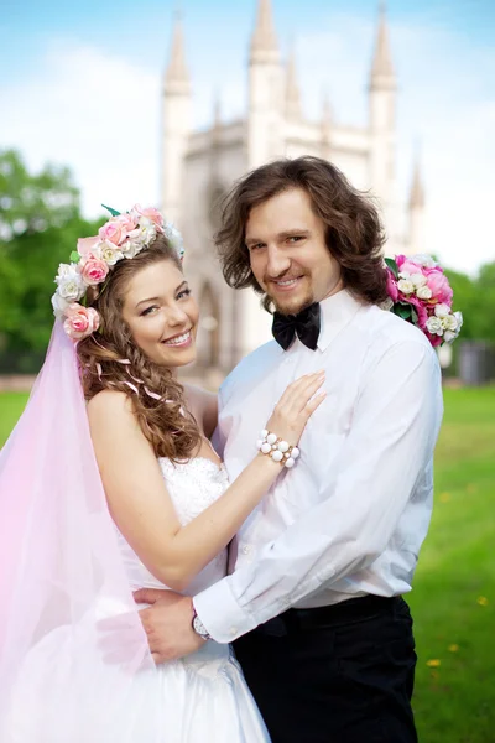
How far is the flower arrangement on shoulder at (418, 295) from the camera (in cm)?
321.1
